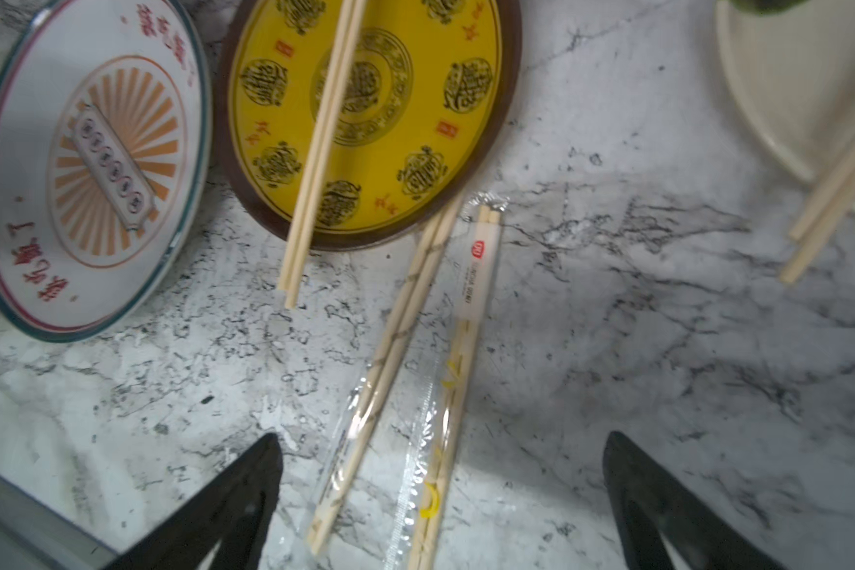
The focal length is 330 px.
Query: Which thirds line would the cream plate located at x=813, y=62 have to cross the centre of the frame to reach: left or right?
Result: left
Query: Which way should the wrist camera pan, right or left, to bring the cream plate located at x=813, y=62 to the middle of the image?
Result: right
